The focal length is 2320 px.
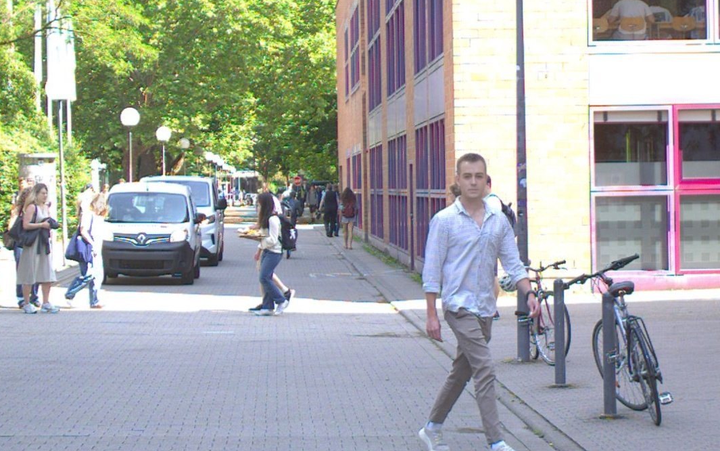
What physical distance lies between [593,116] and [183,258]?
8.88 meters

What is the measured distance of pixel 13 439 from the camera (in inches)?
594

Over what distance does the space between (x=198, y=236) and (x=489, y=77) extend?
8450 millimetres

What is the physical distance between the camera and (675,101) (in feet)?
112

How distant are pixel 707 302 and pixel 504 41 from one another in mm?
5053

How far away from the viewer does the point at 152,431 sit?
15783 mm

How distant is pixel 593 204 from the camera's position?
113ft

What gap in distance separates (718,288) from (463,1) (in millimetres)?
8096

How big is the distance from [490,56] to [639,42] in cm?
300

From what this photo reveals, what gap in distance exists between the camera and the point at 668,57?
113ft

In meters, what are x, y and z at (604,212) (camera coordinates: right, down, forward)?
(3.62, -0.19, 34.28)

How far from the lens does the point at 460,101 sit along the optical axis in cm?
3706

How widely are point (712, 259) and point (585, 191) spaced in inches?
86.5

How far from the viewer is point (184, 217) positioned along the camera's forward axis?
4205 cm

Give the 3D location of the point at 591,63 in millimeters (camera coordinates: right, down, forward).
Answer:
(3415, -2369, 34266)

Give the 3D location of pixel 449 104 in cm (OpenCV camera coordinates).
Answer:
(154, -208, 4004)

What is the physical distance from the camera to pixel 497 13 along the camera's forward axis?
112 feet

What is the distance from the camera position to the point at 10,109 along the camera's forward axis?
70233 mm
